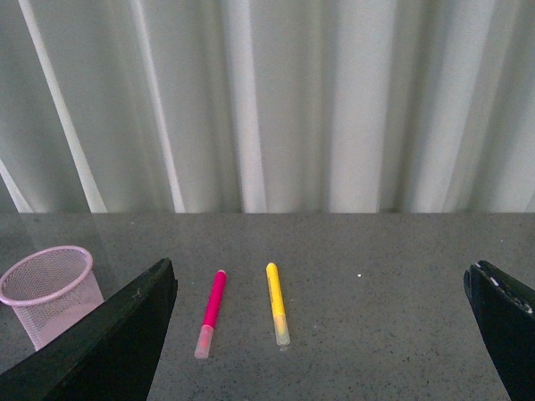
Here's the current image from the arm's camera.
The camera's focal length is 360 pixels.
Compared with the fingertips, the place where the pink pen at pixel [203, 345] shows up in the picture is lower.
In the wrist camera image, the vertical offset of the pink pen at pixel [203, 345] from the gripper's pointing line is 28.7 cm down.
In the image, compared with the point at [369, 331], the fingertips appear higher.
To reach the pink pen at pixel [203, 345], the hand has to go left.
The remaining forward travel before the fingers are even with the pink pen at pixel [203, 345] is 18.7 cm.
